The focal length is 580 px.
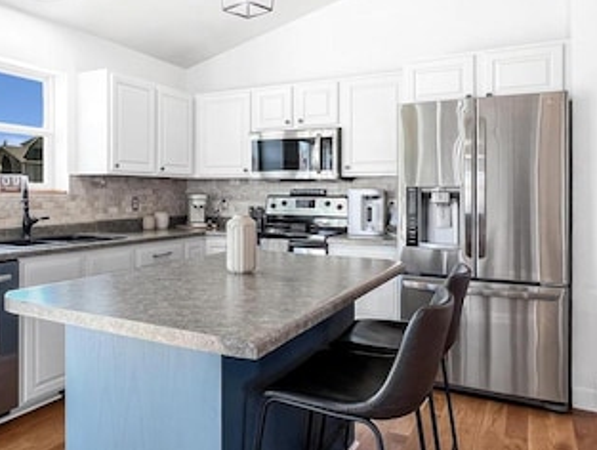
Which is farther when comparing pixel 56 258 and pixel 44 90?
pixel 44 90

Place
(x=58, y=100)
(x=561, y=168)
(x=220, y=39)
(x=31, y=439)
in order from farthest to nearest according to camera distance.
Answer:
1. (x=220, y=39)
2. (x=58, y=100)
3. (x=561, y=168)
4. (x=31, y=439)

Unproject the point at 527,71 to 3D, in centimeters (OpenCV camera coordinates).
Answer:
(139, -94, 386)

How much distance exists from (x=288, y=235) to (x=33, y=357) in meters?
2.28

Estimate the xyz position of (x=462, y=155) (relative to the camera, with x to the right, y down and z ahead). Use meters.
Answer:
(0.96, -0.42, 3.69)

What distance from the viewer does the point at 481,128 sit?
144 inches

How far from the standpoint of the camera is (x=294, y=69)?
5.12 metres

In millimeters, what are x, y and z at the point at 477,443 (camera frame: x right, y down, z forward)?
(885, 1109, 3019)

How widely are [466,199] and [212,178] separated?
94.9 inches

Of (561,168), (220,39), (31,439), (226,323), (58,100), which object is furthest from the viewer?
(220,39)

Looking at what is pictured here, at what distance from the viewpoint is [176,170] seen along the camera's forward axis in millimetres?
4900

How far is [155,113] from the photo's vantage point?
464 cm

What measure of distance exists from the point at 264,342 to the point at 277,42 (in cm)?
436

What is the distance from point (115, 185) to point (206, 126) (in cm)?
99

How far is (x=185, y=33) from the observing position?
479 cm

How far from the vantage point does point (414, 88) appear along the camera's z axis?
13.6 ft

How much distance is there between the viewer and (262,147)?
4806 mm

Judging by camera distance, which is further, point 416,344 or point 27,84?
point 27,84

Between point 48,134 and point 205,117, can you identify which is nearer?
point 48,134

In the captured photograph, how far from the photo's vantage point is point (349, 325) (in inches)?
107

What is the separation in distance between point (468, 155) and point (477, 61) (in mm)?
703

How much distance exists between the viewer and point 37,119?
13.4 feet

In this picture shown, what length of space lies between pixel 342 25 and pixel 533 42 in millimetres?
1564
